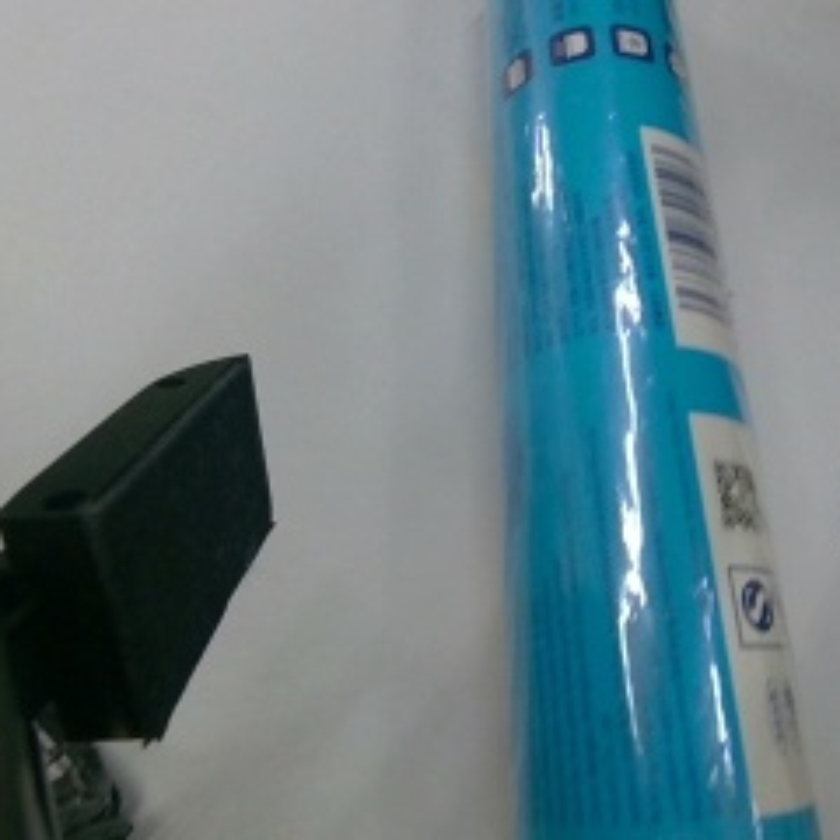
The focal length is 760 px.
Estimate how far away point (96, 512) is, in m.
0.07
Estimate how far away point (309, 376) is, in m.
0.22
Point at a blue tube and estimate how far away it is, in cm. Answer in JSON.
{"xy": [631, 456], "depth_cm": 15.6}
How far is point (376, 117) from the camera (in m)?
0.26
